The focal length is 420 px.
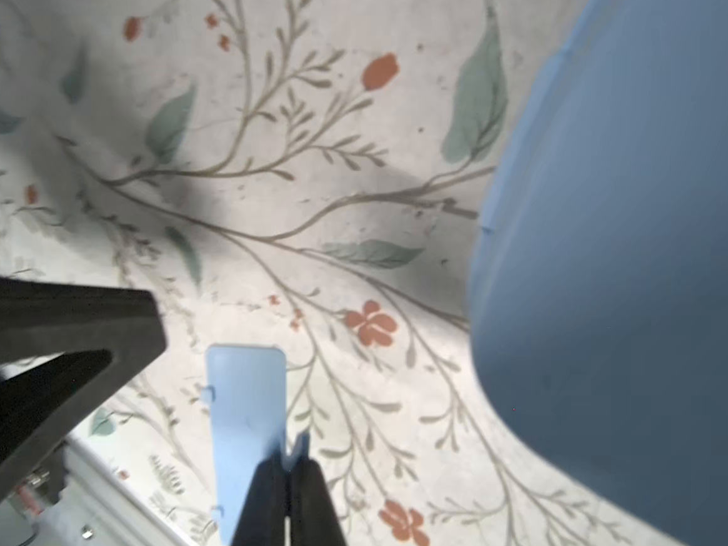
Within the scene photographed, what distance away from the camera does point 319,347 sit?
0.144 m

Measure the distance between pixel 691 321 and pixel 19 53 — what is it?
21.4 centimetres

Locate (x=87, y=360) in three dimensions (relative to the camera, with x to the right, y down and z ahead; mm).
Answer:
(-78, 23, 109)

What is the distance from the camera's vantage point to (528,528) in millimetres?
142

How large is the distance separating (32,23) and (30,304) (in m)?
0.109

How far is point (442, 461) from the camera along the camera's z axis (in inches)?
5.68

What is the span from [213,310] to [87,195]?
7.2cm

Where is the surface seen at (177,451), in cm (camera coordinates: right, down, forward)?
(-9.4, 8.3, 20.2)

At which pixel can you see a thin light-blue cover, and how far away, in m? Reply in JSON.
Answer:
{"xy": [247, 427], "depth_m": 0.094}

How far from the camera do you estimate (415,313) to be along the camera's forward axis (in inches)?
4.98

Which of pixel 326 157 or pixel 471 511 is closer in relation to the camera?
pixel 326 157

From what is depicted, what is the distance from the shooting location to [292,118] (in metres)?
0.115

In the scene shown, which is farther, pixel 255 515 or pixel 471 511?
pixel 471 511

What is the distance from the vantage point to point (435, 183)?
110 mm

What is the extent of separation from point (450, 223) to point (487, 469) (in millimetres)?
73

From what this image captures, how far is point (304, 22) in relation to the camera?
0.341 feet

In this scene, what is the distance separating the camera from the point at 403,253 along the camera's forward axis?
0.120m

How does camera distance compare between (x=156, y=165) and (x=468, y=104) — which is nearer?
(x=468, y=104)
